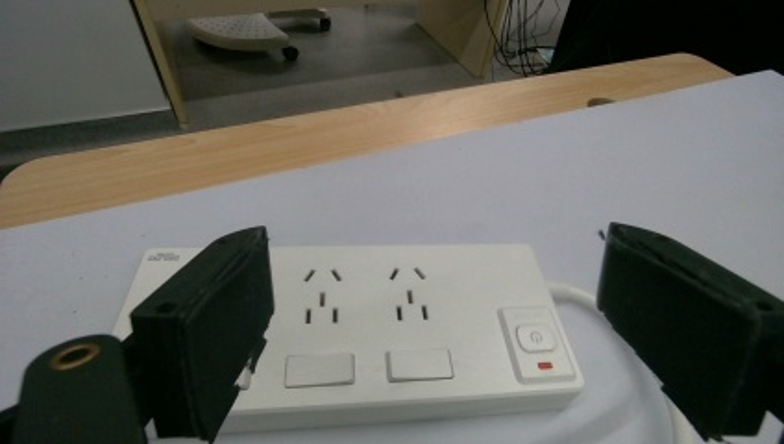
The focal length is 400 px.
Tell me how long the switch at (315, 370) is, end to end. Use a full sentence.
End to end, the switch at (315, 370) spans about 2.9 centimetres.
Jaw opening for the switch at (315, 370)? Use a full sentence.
The width of the switch at (315, 370) is 1.2 centimetres.
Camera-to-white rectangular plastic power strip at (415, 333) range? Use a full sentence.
The white rectangular plastic power strip at (415, 333) appears at a camera distance of 19.1 centimetres.
